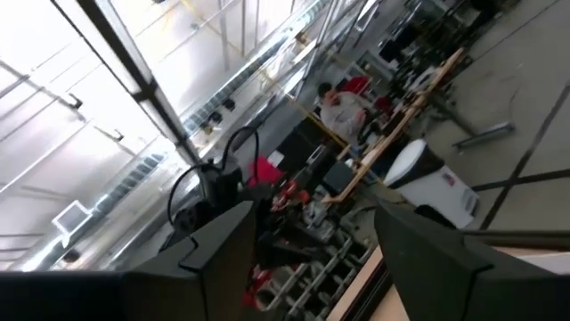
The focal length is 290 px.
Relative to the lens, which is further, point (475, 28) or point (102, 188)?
point (475, 28)

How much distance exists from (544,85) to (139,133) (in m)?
4.39

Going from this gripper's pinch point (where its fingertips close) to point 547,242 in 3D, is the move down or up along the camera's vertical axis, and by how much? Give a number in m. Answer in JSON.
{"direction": "down", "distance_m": 0.087}

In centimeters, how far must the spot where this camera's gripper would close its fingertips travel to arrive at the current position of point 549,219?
198.9

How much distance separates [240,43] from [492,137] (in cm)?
325.3

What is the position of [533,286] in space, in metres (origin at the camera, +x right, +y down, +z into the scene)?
(0.040, 0.020, 0.046)

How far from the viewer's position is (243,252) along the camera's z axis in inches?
3.44

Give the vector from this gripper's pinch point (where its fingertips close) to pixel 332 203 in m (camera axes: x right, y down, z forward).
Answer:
(0.362, 0.316, 2.223)

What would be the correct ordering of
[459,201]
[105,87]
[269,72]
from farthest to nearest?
1. [269,72]
2. [105,87]
3. [459,201]

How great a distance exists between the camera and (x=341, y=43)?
15.889 feet

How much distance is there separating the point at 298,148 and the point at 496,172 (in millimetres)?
2925

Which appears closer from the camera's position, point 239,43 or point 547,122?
point 547,122

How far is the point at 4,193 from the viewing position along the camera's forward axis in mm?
2663

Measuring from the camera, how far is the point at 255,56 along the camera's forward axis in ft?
13.93

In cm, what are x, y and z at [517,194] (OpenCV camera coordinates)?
(149.5, 21.1, 184.7)

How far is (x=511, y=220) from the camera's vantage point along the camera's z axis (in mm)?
1725

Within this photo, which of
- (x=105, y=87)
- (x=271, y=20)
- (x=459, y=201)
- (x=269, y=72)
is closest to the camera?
(x=459, y=201)

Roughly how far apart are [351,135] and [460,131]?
139.5 cm

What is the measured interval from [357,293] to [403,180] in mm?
1456

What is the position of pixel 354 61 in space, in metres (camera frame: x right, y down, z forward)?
(1.127, -1.691, 4.798)

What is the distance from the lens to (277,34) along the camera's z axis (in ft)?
14.14

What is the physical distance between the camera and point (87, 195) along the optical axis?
3.64m

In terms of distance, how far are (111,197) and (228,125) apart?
6.276ft

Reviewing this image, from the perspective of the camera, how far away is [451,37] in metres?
4.45

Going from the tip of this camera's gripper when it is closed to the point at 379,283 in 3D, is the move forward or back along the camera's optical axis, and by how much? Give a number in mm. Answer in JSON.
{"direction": "forward", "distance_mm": 537}

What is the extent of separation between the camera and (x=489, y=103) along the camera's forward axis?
3.13 m

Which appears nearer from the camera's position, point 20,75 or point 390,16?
point 20,75
